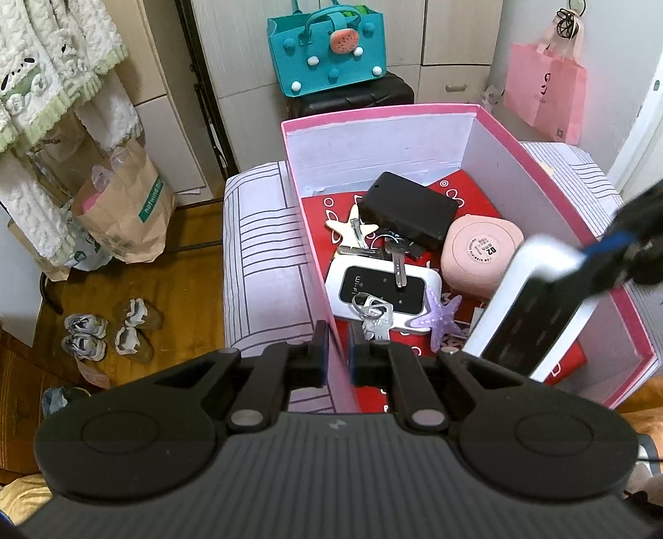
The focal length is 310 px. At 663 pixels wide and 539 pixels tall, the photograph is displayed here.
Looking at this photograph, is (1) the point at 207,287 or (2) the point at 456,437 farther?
(1) the point at 207,287

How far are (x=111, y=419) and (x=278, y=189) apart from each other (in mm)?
307

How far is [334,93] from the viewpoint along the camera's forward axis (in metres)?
0.739

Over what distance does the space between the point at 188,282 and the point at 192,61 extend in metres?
0.787

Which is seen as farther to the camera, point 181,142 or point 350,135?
point 181,142

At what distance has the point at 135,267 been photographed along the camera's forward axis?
3.379ft

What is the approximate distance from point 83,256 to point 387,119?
3.321 feet

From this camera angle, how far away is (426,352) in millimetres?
224

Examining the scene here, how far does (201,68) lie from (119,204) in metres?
0.472

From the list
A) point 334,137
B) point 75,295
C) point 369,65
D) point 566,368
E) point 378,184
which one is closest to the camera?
point 566,368

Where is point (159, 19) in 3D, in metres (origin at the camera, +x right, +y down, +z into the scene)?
(-0.543, -0.745, 0.643)

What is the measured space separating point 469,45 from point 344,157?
1.019 metres

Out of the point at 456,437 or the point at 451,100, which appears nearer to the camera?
the point at 456,437

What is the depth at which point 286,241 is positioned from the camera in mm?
295

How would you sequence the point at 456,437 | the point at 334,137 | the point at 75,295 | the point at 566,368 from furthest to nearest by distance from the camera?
the point at 75,295 → the point at 334,137 → the point at 566,368 → the point at 456,437

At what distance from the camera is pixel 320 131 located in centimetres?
25.9

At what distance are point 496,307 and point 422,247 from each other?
0.138 metres

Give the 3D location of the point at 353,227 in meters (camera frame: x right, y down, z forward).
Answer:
(0.019, -0.028, 0.286)

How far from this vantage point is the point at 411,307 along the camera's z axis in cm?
24.1

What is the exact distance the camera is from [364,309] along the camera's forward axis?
0.243 meters

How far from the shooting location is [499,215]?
28.7 centimetres

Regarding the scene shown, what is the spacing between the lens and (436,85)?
99.2cm

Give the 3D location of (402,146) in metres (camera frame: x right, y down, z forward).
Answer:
(0.070, -0.111, 0.293)
